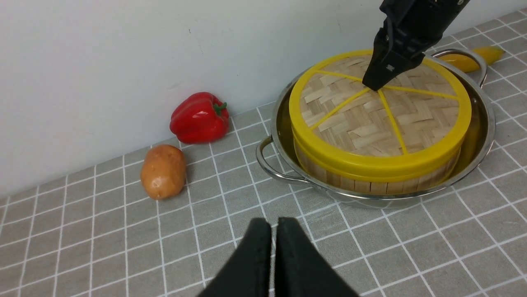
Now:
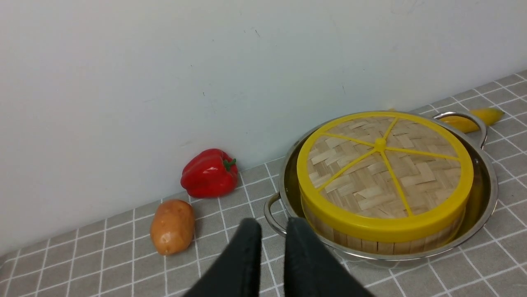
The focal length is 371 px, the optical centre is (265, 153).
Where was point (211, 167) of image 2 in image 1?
[201, 111]
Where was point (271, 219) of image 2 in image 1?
[263, 163]
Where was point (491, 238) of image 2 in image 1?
[485, 178]
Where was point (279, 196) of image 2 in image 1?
[271, 139]
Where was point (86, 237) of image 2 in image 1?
[75, 184]
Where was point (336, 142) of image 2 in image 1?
[331, 80]
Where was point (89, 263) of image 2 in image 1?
[81, 209]
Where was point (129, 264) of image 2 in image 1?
[121, 209]
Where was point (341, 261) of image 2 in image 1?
[334, 204]
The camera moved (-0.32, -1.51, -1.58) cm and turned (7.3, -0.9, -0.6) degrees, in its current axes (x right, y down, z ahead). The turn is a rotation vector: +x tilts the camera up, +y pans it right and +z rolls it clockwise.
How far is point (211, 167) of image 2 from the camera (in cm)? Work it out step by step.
In image 1: (201, 111)
Lens distortion: small
With the camera's turn undone = (201, 111) rotated by (-7.3, 0.9, 0.6) degrees = (208, 158)
Disparity in y = 158 - 167 = -9 px, too small to triangulate
Depth by eye ~ 57.5 cm
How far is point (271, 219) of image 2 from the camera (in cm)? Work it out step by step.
In image 1: (263, 163)
Lens distortion: small
With the camera's turn undone = (263, 163) rotated by (-7.3, 0.9, 0.6) degrees = (268, 211)
Disparity in y = 211 - 219 = -8 px, too small to triangulate
Depth by eye ~ 50.5 cm
